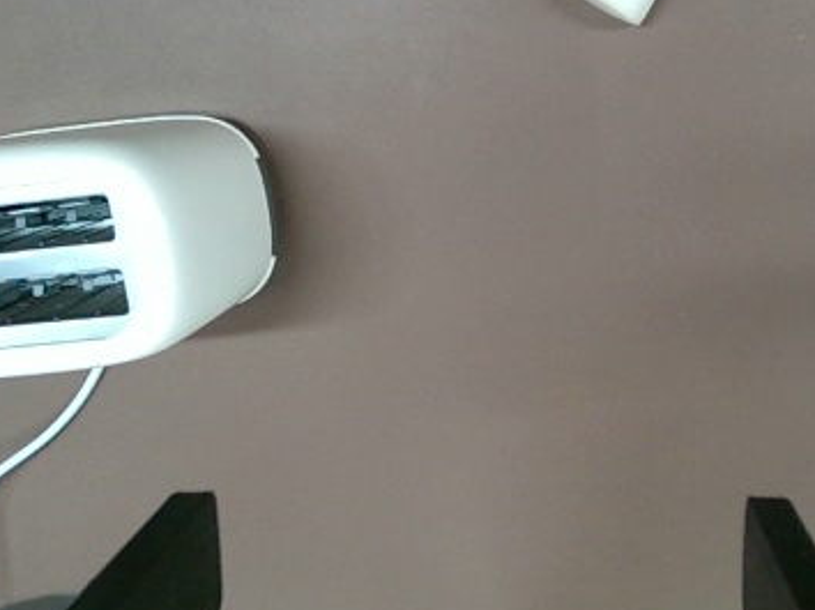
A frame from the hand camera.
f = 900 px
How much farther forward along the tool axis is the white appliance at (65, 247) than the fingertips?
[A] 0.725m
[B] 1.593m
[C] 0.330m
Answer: C
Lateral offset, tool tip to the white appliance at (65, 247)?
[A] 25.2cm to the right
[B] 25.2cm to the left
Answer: B
